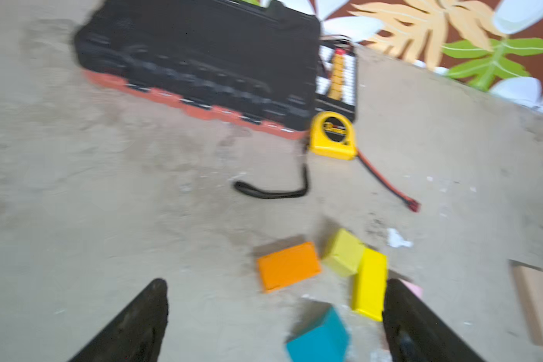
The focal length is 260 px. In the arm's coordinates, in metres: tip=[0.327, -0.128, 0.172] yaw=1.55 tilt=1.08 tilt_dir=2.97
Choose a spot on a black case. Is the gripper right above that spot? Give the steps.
Black case: at (232, 54)
Spot straight below the gripper: (224, 321)
Offset right in the image ≈ -0.022 m (measured parallel to the ground, though from here the point appears right of the landing spot)
Offset up in the image ≈ 0.243 m
Image right, in the arm's axes = (cos(yaw), sin(yaw)) = (cos(1.55), sin(1.55)) = (0.021, 1.000)
Image up, in the arm's axes = (-sin(yaw), cos(yaw)) = (-1.000, 0.021)
Move = offset right × image right + offset up × image up = -0.022 × (0.021, 1.000) + 0.243 × (-1.000, 0.021) = (-0.243, -0.017) m
New position = tip + move = (0.327, -0.128) + (-0.243, -0.017) = (0.084, -0.145) m
Length of the move = √((-0.243)² + (-0.017)²) = 0.244 m
Lined up (within 0.02 m)? 0.244 ≥ 0.02, so no
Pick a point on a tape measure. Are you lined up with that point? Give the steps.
Tape measure: at (333, 134)
Spot straight below the gripper: (224, 321)
Offset right in the image ≈ 0.112 m
Offset up in the image ≈ 0.182 m
Image right, in the arm's axes = (cos(yaw), sin(yaw)) = (cos(1.55), sin(1.55)) = (0.021, 1.000)
Image up, in the arm's axes = (-sin(yaw), cos(yaw)) = (-1.000, 0.021)
Move = offset right × image right + offset up × image up = 0.112 × (0.021, 1.000) + 0.182 × (-1.000, 0.021) = (-0.180, 0.116) m
New position = tip + move = (0.327, -0.128) + (-0.180, 0.116) = (0.147, -0.012) m
Length of the move = √((-0.180)² + 0.116²) = 0.214 m
Lined up (within 0.02 m)? 0.214 ≥ 0.02, so no
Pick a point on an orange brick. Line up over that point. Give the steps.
Orange brick: at (287, 267)
Spot straight below the gripper: (224, 321)
Offset right in the image ≈ 0.052 m
Offset up in the image ≈ 0.040 m
Image right, in the arm's axes = (cos(yaw), sin(yaw)) = (cos(1.55), sin(1.55)) = (0.021, 1.000)
Image up, in the arm's axes = (-sin(yaw), cos(yaw)) = (-1.000, 0.021)
Move = offset right × image right + offset up × image up = 0.052 × (0.021, 1.000) + 0.040 × (-1.000, 0.021) = (-0.039, 0.053) m
New position = tip + move = (0.327, -0.128) + (-0.039, 0.053) = (0.288, -0.075) m
Length of the move = √((-0.039)² + 0.053²) = 0.066 m
Lined up before moving (within 0.02 m)? 0.066 ≥ 0.02, so no
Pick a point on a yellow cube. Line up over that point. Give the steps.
Yellow cube: at (344, 252)
Spot straight below the gripper: (224, 321)
Offset right in the image ≈ 0.105 m
Offset up in the image ≈ 0.051 m
Image right, in the arm's axes = (cos(yaw), sin(yaw)) = (cos(1.55), sin(1.55)) = (0.021, 1.000)
Image up, in the arm's axes = (-sin(yaw), cos(yaw)) = (-1.000, 0.021)
Move = offset right × image right + offset up × image up = 0.105 × (0.021, 1.000) + 0.051 × (-1.000, 0.021) = (-0.049, 0.106) m
New position = tip + move = (0.327, -0.128) + (-0.049, 0.106) = (0.278, -0.022) m
Length of the move = √((-0.049)² + 0.106²) = 0.117 m
Lined up before moving (within 0.02 m)? 0.117 ≥ 0.02, so no
